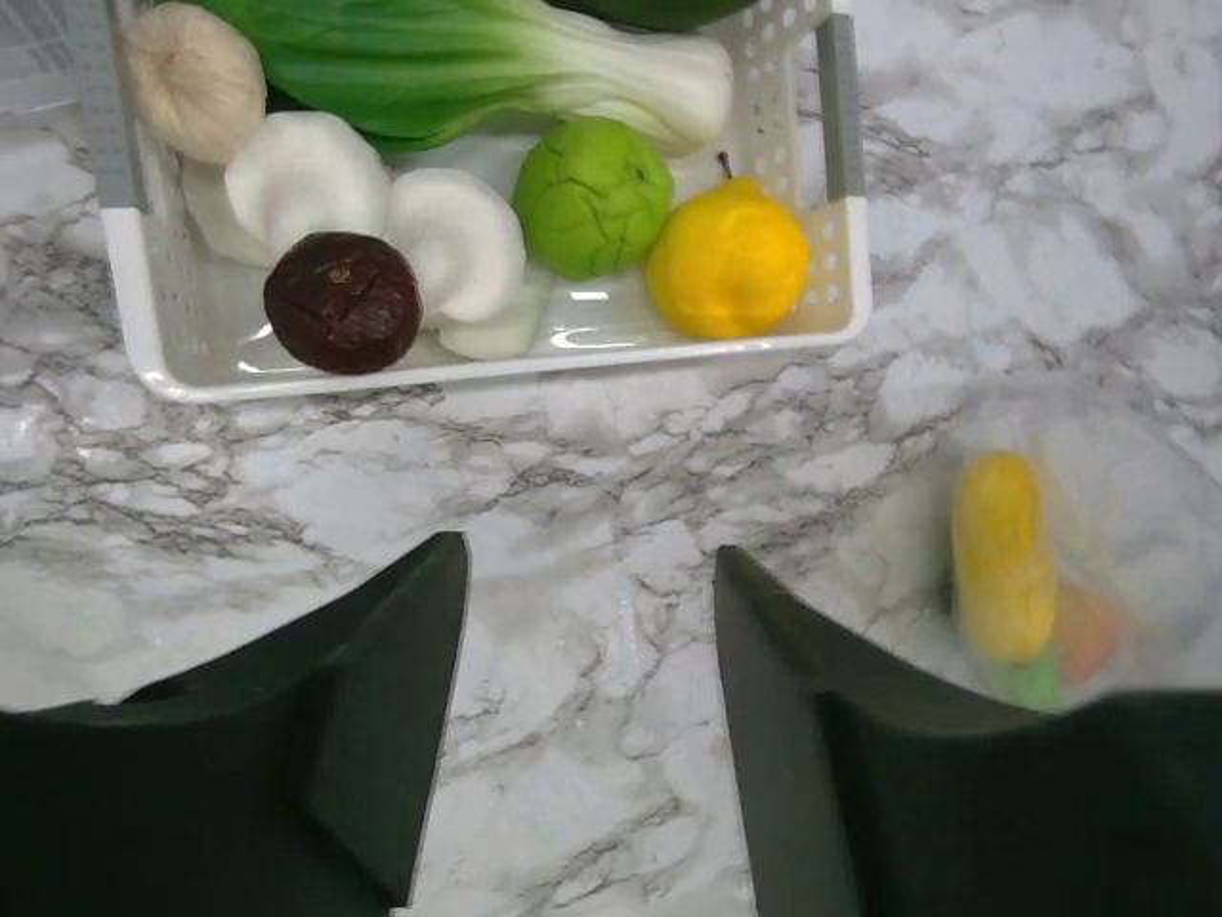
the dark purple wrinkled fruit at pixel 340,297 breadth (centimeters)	4.9
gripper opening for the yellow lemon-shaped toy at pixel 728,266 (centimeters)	7.3
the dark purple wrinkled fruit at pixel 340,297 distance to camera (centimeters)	24.6
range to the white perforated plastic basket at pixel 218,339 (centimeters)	32.3
